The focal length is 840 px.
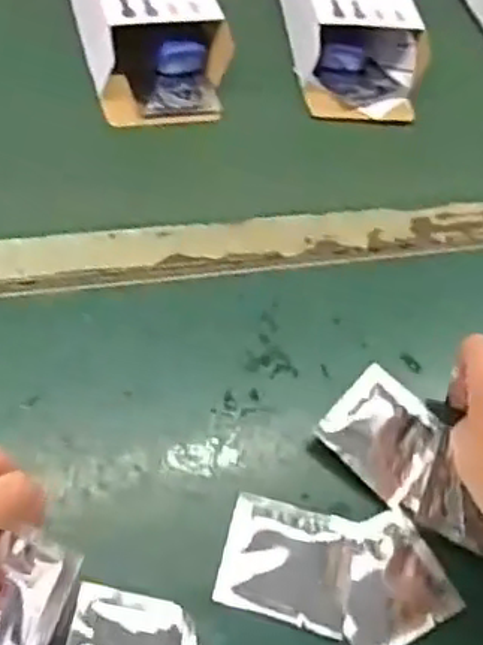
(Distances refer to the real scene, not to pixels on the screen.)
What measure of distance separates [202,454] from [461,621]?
0.17 meters

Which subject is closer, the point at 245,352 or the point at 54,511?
the point at 54,511

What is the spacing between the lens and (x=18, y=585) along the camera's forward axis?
1.381ft

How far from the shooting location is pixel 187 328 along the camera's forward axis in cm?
54.4

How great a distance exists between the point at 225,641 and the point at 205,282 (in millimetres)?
221

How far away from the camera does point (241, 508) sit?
48.4cm

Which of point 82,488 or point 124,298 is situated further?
point 124,298

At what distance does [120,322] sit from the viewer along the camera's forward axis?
0.54 metres

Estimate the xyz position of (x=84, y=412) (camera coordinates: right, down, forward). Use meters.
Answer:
(-0.093, 0.052, 0.504)

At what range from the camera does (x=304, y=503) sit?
0.50 m

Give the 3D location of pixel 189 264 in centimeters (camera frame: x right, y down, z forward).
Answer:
(-3.6, -4.1, 57.8)

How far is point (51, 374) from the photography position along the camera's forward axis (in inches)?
20.19

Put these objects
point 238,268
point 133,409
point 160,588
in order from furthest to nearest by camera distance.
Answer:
1. point 238,268
2. point 133,409
3. point 160,588

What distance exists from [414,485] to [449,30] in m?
0.57

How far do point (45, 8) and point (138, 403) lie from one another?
39.3cm

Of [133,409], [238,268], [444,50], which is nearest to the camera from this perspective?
[133,409]

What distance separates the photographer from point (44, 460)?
479 millimetres

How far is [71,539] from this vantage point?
460 mm

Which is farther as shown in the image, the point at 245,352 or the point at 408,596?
the point at 245,352

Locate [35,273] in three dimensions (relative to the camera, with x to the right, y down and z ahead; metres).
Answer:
(-0.135, -0.033, 0.548)

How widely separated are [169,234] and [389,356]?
0.17 metres

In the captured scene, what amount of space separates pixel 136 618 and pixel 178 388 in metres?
0.14

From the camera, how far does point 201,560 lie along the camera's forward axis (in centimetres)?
46.6
